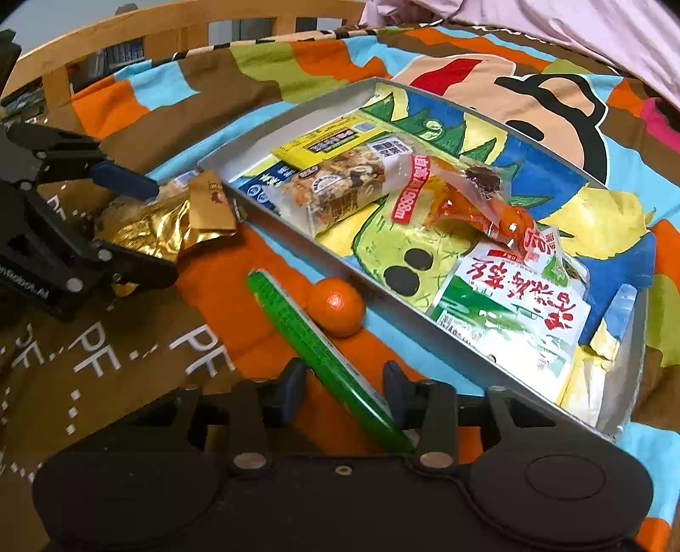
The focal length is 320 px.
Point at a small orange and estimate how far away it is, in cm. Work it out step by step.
Position in the image: (336, 306)
Edges: (314, 285), (360, 331)
Size in pixels = √((360 − 314)² + (331 − 285)²) = 65 px
True size ≈ 3.6 cm
Distance = focal length × true size / size in pixels = 320 × 3.6 / 65 = 17.7 cm
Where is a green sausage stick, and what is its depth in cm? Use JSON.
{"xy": [322, 361], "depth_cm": 14.9}
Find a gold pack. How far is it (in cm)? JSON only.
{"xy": [169, 224], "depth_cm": 18.2}
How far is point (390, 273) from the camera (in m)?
0.207
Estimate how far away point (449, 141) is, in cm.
29.6
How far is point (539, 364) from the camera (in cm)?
15.5
